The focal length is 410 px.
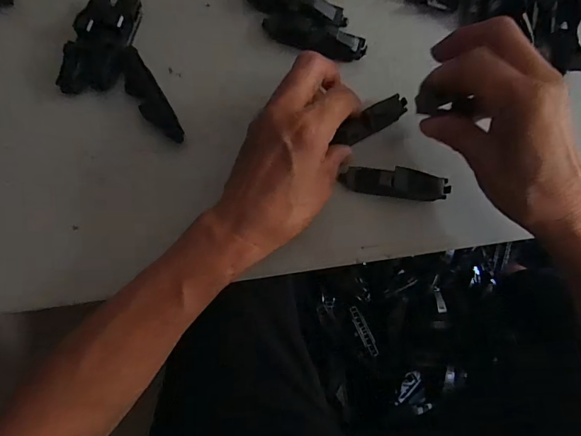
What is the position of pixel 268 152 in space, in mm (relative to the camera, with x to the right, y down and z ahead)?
(-13, -40, 256)

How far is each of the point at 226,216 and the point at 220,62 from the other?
144 millimetres

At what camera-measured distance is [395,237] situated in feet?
1.029

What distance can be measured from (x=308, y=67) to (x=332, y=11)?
9.5cm

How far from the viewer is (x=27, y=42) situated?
33.2cm

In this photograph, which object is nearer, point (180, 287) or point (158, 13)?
point (180, 287)

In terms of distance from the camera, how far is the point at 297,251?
0.312 metres

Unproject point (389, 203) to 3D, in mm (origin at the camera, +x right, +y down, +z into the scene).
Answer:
(76, -10, 314)

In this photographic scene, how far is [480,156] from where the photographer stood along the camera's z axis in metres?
0.249

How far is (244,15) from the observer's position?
33.7cm

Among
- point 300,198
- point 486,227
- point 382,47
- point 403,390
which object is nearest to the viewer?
point 300,198

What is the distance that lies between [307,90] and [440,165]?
0.123m

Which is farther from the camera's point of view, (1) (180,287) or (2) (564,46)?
(2) (564,46)

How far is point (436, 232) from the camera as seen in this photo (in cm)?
31.3

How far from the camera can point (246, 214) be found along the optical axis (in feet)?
0.850

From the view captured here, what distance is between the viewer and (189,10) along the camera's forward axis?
33.9cm

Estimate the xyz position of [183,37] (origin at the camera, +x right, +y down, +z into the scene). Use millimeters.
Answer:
(-83, -142, 336)

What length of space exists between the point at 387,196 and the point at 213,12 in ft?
0.664

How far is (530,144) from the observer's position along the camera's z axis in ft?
0.735

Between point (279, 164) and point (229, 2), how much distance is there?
0.169 meters

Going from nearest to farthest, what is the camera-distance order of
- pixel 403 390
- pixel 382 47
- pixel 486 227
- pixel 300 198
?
pixel 300 198 → pixel 486 227 → pixel 382 47 → pixel 403 390

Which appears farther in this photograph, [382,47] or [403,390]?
[403,390]

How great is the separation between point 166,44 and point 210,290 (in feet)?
0.660
